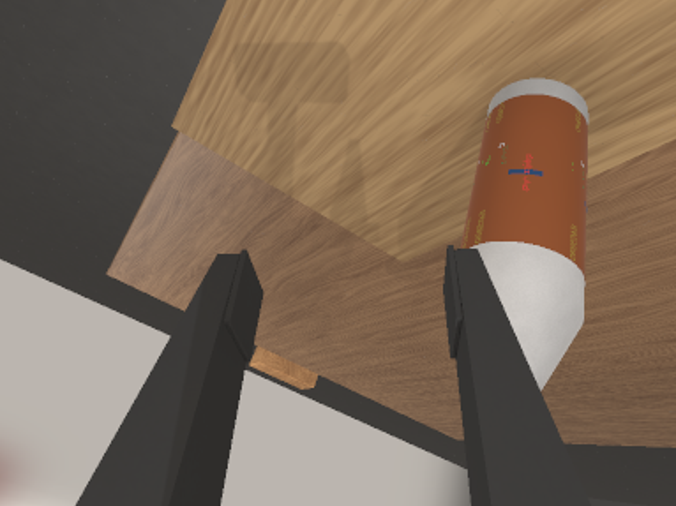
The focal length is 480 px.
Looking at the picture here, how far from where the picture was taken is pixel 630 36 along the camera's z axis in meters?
0.235

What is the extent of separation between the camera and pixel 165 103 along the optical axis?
1.574 metres

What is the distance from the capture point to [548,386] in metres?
0.736

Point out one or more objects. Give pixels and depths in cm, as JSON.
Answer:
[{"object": "bottle", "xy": [533, 214], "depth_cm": 23.1}]

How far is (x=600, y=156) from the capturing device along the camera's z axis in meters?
0.315

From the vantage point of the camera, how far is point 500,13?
24.8 cm

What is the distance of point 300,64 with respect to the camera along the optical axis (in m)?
0.333

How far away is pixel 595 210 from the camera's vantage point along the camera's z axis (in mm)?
367
